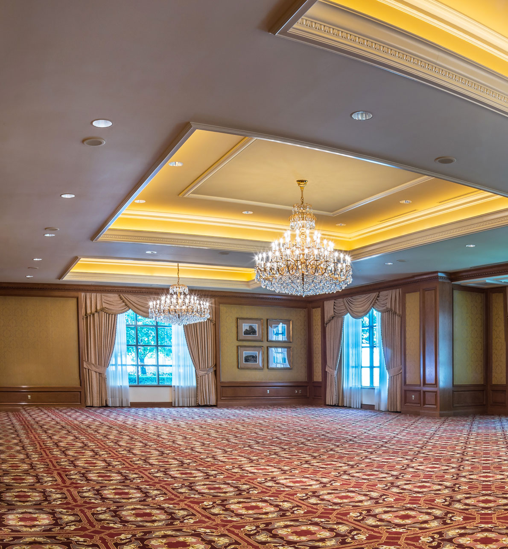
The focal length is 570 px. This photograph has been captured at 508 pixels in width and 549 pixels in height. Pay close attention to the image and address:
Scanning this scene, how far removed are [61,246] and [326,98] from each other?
6.57 m

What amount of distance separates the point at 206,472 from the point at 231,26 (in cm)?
402

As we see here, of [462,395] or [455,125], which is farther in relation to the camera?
[462,395]

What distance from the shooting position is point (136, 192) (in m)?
6.40

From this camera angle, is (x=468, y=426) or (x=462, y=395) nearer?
(x=468, y=426)

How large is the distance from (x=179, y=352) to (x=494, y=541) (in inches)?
455

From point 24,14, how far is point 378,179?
17.9 ft

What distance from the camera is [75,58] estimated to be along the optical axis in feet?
11.5

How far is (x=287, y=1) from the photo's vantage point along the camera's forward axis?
2.98 metres

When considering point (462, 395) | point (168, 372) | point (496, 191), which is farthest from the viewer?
point (168, 372)

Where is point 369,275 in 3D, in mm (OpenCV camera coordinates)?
(2480, 14, 12203)

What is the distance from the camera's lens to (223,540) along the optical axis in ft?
11.1

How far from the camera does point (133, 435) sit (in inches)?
327

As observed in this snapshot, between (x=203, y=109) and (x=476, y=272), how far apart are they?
863cm

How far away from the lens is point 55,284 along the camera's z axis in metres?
13.5

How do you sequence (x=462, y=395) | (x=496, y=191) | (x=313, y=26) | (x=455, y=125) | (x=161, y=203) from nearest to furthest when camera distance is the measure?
(x=313, y=26), (x=455, y=125), (x=496, y=191), (x=161, y=203), (x=462, y=395)

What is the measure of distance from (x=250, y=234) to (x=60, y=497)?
21.1ft

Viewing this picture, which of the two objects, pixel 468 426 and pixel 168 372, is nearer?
pixel 468 426

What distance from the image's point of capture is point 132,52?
343 cm

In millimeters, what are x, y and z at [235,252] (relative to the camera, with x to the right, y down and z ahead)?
(-338, -384, 10117)

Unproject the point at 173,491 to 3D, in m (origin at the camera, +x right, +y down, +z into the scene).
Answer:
(-0.65, 1.77, 4.64)

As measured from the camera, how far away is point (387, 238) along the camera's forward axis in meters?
9.92

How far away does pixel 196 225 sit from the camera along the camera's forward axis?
9.79 m
